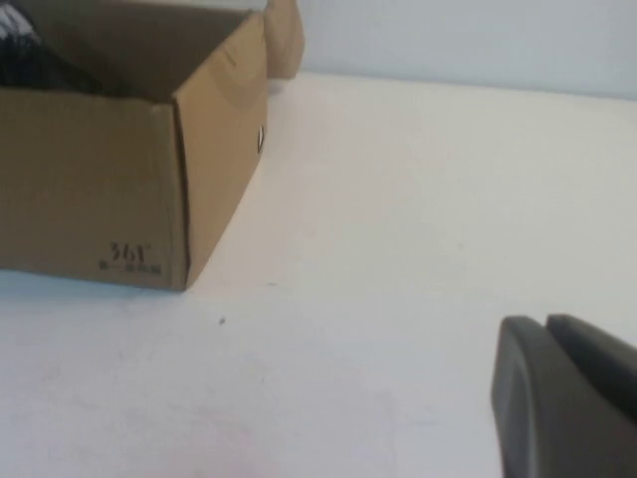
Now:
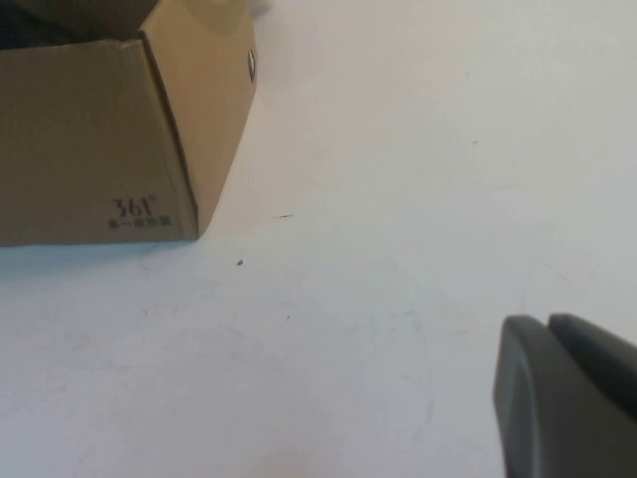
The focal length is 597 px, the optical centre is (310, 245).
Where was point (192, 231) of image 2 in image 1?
[180, 283]
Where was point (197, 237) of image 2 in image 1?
[183, 290]
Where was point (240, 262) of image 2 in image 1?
[222, 320]
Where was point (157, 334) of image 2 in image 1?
[130, 379]
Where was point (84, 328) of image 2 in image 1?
[59, 362]
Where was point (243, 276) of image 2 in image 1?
[222, 335]
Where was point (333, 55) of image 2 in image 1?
[336, 138]
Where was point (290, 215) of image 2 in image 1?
[275, 283]
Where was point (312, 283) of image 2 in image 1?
[287, 352]
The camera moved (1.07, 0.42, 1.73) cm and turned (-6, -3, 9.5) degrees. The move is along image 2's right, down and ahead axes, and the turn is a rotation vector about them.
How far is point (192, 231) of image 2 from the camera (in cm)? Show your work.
Same point in image 1: (180, 283)
Lens distortion: small
With the camera's turn undone = (180, 283) rotated by (6, 3, -9.5) degrees = (215, 239)
Shift in x = 215 - 192 = 23 px
Pixels from centre = 215 - 310 = -95 px
Depth = (focal length * move right - pixels from centre * move ahead) / shift = (597 * 1.07 - (-95) * 1.73) / 23 = (638.79 - (-164.35)) / 23 = 803.14 / 23 = 34.9 cm
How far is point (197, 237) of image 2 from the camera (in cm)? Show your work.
Same point in image 1: (183, 290)
Lens distortion: small
With the camera's turn undone = (183, 290) rotated by (6, 3, -9.5) degrees = (220, 245)
Shift in x = 220 - 197 = 23 px
Pixels from centre = 220 - 310 = -90 px
Depth = (focal length * move right - pixels from centre * move ahead) / shift = (597 * 1.07 - (-90) * 1.73) / 23 = (638.79 - (-155.7)) / 23 = 794.49 / 23 = 34.5 cm
